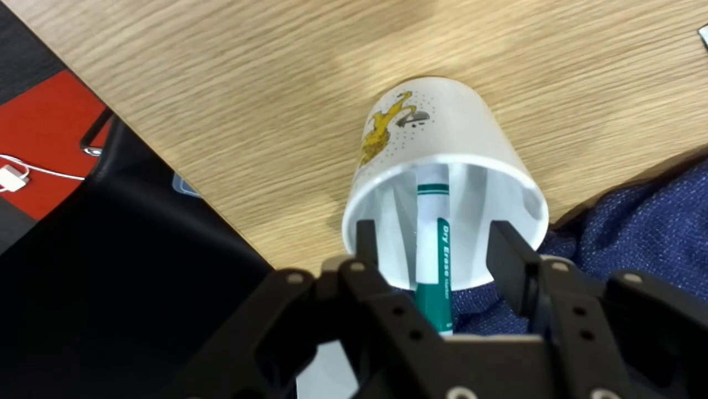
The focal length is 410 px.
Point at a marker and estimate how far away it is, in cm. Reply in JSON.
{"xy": [428, 257], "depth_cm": 21.3}
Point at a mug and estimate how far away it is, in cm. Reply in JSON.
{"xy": [453, 128], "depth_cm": 17.9}
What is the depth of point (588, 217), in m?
0.290
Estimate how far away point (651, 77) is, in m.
0.229
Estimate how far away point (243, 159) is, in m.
0.276
